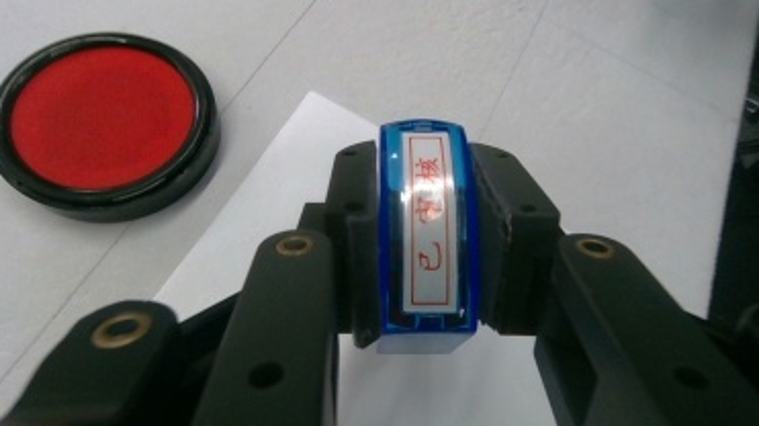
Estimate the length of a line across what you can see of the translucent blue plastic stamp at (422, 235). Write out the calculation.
True size ~ 2.0 cm
Edge pixels: (379, 235), (477, 235)
Size in pixels = 477 - 379 = 98 px
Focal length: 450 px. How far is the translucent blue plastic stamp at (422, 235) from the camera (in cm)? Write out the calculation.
Distance from the camera = focal length * true size / size in pixels = 450 * 2.0 / 98 = 9.2 cm
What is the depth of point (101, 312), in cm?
6.3
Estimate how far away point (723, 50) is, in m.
0.225
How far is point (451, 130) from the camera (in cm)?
9.3
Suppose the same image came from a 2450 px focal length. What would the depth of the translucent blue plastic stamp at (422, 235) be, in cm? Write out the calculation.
Distance from the camera = focal length * true size / size in pixels = 2450 * 2.0 / 98 = 50.0 cm
